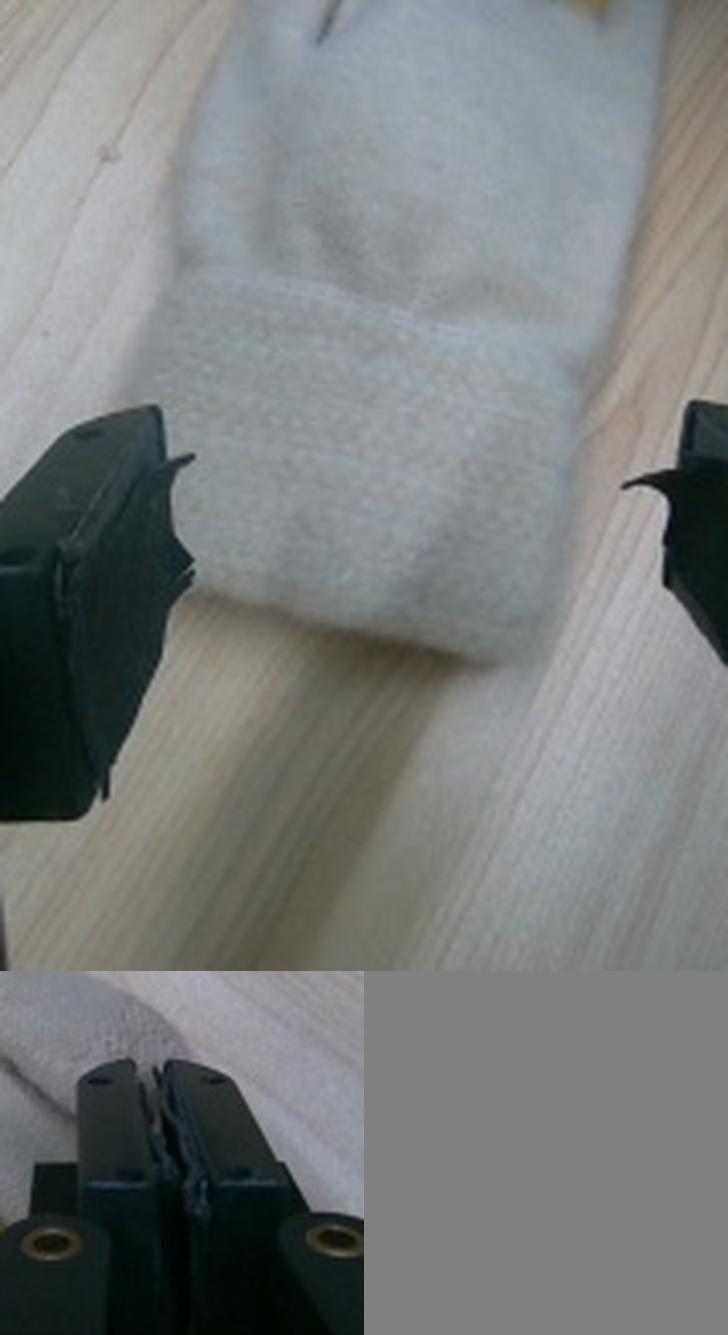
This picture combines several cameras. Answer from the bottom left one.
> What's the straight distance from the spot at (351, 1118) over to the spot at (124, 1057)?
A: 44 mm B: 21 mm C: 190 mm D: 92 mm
A
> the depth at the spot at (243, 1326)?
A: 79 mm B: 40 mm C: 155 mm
A
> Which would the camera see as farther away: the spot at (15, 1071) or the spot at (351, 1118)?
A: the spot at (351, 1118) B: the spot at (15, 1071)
A
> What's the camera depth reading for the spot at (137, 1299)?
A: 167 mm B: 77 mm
B
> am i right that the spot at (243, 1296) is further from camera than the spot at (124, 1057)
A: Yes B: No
B
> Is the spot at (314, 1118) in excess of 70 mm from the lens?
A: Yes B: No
A
